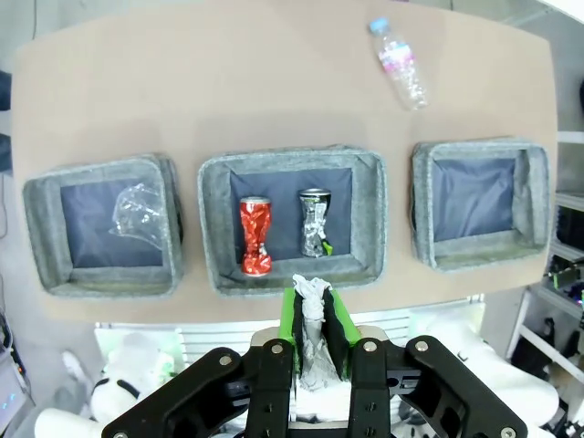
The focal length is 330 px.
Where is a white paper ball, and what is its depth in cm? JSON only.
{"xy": [313, 338], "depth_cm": 13.7}
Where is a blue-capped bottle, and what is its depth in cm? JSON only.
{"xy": [401, 67], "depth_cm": 48.9}
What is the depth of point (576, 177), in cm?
156.1
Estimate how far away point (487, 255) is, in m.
0.574
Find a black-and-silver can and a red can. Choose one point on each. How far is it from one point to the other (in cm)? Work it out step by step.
Black-and-silver can: pixel (315, 224), depth ≈ 53.2 cm
Red can: pixel (255, 235), depth ≈ 52.8 cm
Offset in the image plane ≈ 9.9 cm
Depth offset = 53.2 − 52.8 = 0.4 cm
Distance = √(offset in the image plane² + depth offset²) = √(9.9² + 0.4²) = 9.9 cm
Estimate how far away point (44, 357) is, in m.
1.573
